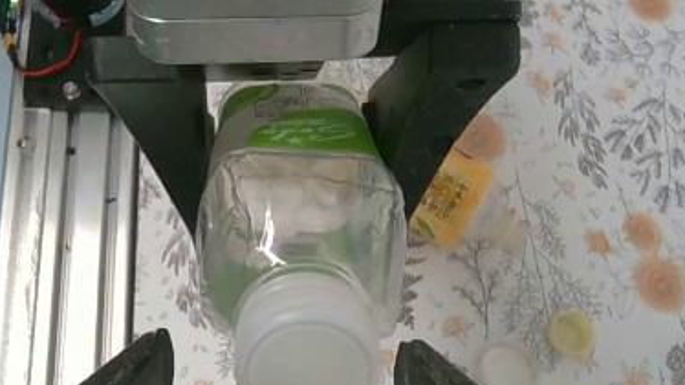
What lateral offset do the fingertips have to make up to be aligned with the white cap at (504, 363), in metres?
Right: 0.147m
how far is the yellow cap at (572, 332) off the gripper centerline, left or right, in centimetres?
Right: 19.8cm
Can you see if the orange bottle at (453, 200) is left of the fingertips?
No
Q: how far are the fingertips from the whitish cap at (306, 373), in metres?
~0.007m
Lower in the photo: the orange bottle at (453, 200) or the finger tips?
The finger tips
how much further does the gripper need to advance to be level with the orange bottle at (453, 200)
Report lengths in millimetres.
~251mm
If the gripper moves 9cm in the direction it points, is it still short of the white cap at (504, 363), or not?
Yes
